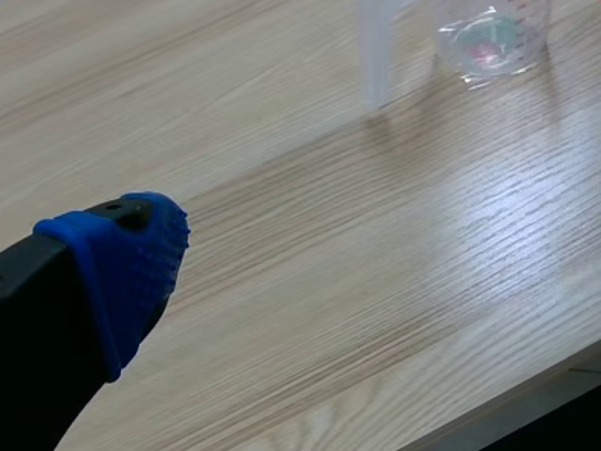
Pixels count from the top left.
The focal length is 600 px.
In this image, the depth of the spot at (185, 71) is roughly 47.7 centimetres.
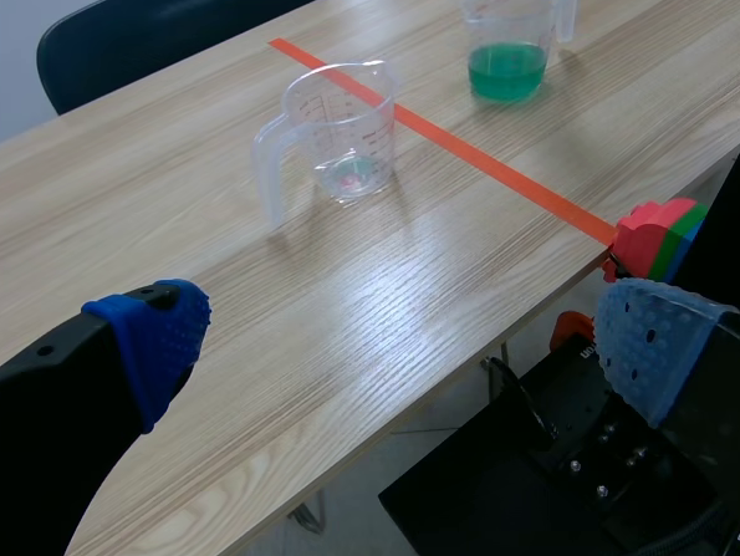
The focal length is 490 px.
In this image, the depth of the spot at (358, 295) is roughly 36.3 centimetres.
